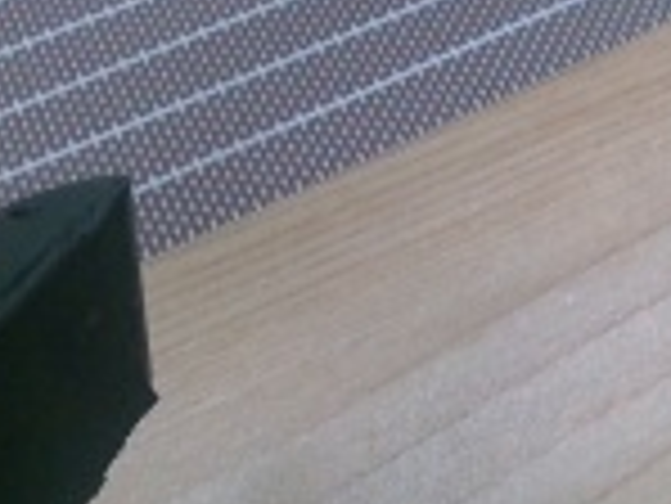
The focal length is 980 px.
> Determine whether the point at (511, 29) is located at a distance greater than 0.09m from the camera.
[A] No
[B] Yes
B
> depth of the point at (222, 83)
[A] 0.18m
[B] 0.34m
A
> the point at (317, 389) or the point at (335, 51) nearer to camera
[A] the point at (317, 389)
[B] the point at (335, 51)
A
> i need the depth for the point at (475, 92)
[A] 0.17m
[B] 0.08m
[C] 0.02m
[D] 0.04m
A
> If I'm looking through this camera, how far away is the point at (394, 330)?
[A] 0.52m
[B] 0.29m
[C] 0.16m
C
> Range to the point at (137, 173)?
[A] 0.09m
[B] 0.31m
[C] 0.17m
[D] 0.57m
C
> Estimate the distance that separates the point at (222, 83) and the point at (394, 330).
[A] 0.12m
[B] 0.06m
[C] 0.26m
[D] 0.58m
B
